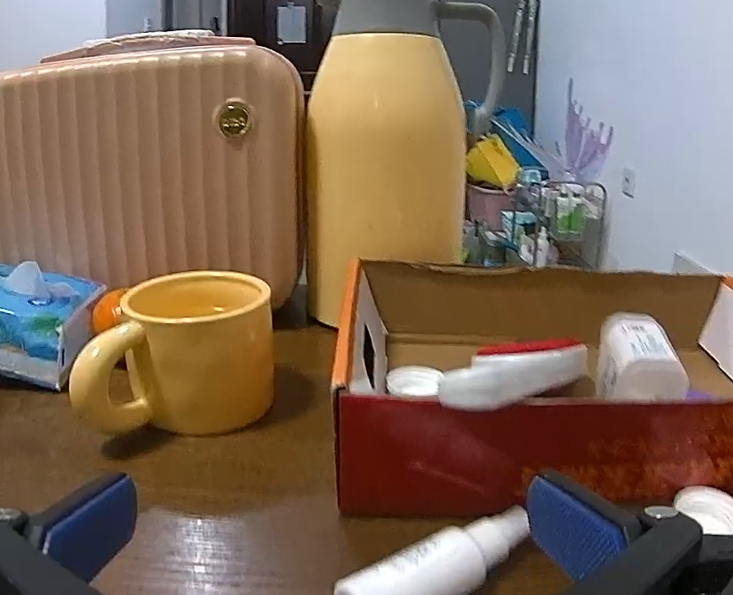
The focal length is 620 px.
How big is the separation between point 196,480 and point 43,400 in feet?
0.521

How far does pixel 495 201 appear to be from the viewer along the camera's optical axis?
2.642 metres

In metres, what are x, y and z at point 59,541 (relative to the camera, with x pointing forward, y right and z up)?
(0.093, -0.054, -0.043)

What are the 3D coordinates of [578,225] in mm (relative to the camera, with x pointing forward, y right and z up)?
(1993, 719, 247)

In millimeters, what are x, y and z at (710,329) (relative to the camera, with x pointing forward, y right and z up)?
(484, 305, -25)

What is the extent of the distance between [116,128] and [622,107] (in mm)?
1841

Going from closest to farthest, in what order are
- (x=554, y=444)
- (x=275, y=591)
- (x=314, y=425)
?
(x=275, y=591) → (x=554, y=444) → (x=314, y=425)

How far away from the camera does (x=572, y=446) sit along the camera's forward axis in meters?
0.273

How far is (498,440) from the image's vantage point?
0.272 m

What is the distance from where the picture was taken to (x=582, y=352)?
37.8 cm

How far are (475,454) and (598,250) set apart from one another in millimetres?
2001

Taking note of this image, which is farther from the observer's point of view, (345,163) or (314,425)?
(345,163)

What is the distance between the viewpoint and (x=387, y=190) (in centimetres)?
49.4

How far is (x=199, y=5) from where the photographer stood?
377.7 cm

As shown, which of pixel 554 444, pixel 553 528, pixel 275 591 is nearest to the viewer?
pixel 553 528

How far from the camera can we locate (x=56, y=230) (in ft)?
1.587

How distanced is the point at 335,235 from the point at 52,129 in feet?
0.848

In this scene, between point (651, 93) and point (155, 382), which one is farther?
point (651, 93)

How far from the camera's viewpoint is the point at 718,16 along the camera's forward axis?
122.0cm

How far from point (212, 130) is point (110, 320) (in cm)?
16.9

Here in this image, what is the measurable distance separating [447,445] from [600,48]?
7.192ft

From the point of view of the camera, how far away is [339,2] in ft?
1.578

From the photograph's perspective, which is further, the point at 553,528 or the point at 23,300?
the point at 23,300
